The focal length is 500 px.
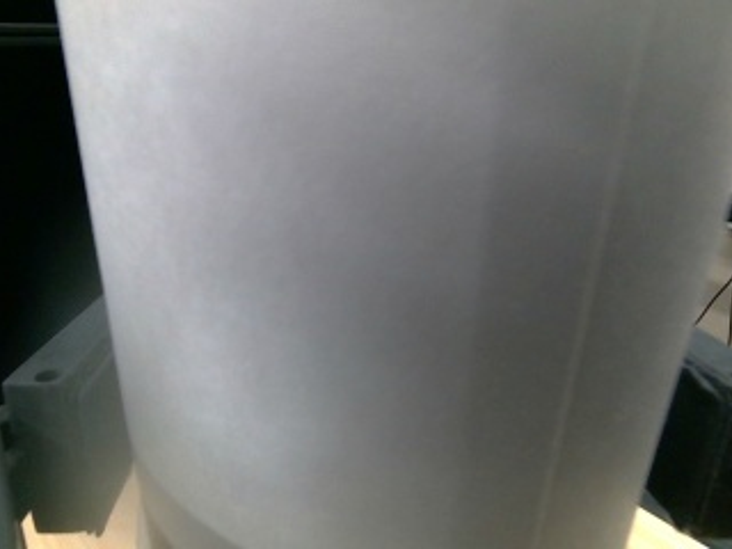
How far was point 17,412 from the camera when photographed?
0.196ft

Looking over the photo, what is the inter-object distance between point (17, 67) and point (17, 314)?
0.514 metres

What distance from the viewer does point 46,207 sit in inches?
40.05

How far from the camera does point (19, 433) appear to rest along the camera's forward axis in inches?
2.39

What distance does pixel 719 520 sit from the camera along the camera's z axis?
0.074 meters

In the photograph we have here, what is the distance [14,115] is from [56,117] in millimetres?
79

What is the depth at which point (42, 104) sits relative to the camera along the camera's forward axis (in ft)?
3.175

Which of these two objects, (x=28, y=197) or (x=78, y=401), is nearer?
(x=78, y=401)

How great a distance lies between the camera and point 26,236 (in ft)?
3.267

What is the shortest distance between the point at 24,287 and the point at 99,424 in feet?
3.874

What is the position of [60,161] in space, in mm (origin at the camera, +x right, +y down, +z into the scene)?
(-667, -248, 1021)

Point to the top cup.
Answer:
[408,264]

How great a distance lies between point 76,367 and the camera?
0.209 ft

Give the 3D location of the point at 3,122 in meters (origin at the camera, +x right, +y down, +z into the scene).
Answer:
(-0.725, -0.305, 0.922)

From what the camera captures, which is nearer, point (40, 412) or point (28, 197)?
point (40, 412)

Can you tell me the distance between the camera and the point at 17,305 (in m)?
1.008

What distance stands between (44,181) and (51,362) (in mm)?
1162
